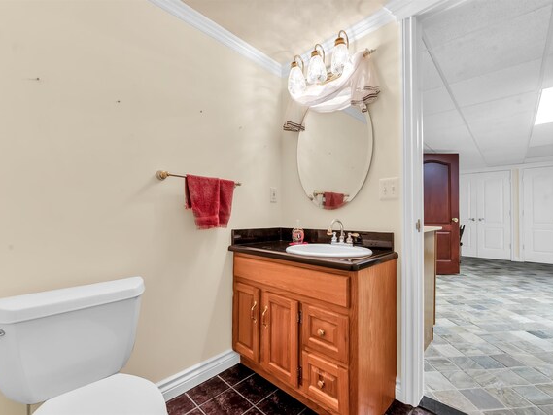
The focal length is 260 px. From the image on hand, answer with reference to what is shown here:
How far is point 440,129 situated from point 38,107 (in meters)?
4.05

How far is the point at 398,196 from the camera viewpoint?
1499 mm

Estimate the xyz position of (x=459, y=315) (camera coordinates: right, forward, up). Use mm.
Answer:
(1912, 2698, -1126)

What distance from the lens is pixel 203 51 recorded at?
1725 millimetres

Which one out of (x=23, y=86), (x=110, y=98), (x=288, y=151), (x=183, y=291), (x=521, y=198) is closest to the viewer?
(x=23, y=86)

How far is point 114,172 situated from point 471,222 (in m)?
7.30

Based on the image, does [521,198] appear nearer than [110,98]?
No

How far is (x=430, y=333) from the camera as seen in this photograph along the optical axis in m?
2.05

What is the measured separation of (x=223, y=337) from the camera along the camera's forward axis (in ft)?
5.89

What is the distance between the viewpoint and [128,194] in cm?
140

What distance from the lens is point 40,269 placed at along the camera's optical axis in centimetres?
115

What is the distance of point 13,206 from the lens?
3.61 ft

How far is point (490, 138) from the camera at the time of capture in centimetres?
384

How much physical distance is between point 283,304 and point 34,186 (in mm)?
1270

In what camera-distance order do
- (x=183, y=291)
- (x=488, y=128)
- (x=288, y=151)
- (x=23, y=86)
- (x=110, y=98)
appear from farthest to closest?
(x=488, y=128) → (x=288, y=151) → (x=183, y=291) → (x=110, y=98) → (x=23, y=86)

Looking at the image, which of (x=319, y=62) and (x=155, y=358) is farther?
(x=319, y=62)

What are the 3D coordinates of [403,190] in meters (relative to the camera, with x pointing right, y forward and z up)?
(0.72, 1.46, 0.09)

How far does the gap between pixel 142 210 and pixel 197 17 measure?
1243 mm

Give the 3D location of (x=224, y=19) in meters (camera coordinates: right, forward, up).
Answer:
(-0.33, 1.71, 1.20)

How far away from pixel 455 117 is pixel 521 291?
258cm

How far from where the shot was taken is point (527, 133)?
358 cm

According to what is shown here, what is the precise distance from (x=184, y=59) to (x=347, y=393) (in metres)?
2.00
